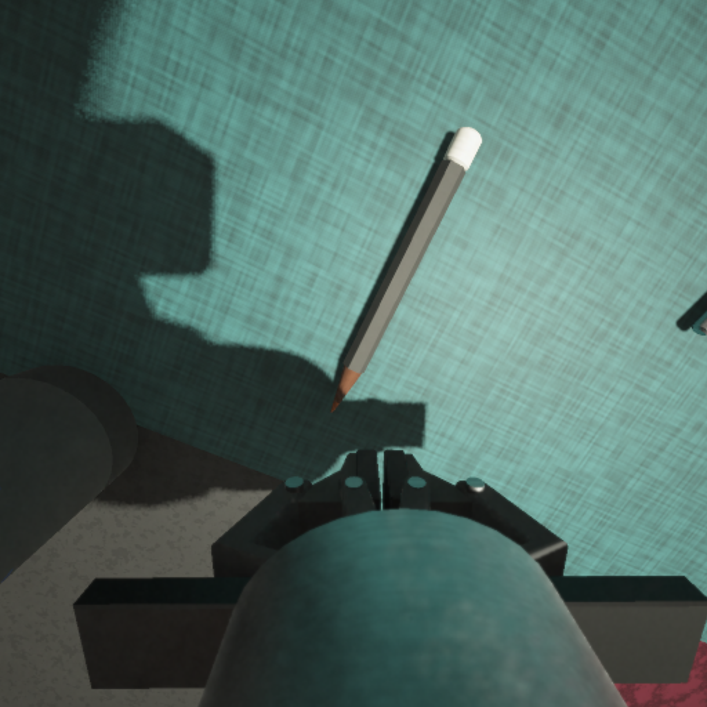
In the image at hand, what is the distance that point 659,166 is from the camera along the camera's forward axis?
11.2cm

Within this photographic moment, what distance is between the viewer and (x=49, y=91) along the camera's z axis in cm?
10.8

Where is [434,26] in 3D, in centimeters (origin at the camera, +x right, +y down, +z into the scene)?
(2.5, -10.1, 10.2)

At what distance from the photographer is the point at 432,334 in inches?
5.04

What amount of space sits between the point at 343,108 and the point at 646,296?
12.9cm

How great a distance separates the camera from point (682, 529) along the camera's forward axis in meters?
0.152

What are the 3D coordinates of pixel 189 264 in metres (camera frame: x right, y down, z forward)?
(-0.058, -0.032, 0.122)

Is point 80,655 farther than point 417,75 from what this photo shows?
Yes

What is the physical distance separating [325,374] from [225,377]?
0.127 feet

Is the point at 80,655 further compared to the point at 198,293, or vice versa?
the point at 80,655

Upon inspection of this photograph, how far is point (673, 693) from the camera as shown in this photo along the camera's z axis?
44.36 inches

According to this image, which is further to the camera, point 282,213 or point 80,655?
point 80,655

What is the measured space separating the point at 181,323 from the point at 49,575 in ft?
0.456

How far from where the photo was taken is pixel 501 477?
0.145m

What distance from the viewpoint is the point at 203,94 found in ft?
0.353

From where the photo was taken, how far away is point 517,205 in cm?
11.5

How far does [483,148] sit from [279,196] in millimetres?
71
